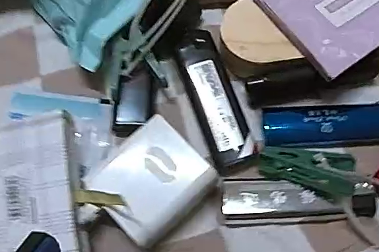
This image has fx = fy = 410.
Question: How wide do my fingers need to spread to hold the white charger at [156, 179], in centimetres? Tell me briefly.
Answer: Around 5.0cm across.

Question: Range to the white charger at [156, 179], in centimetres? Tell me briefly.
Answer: The depth is 18.1cm.

